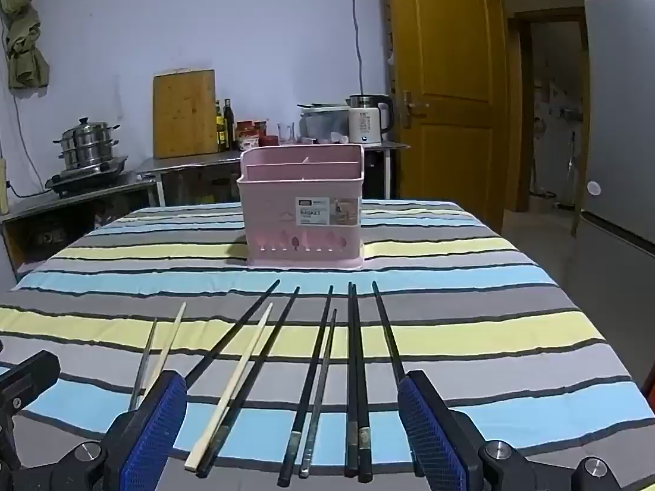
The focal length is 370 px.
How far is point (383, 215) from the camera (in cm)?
61.4
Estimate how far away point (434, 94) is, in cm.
157.6
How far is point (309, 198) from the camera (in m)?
0.405
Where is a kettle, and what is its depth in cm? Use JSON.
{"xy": [366, 127], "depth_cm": 146.9}
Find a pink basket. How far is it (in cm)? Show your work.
Location: (300, 194)
Edge pixels: (242, 206), (360, 206)
Size in the image = 360 - 242 = 118 px
Physical size ≈ 13.8 cm
Distance = focal length * physical size / size in the image = 370 * 13.8 / 118 = 43.3 cm
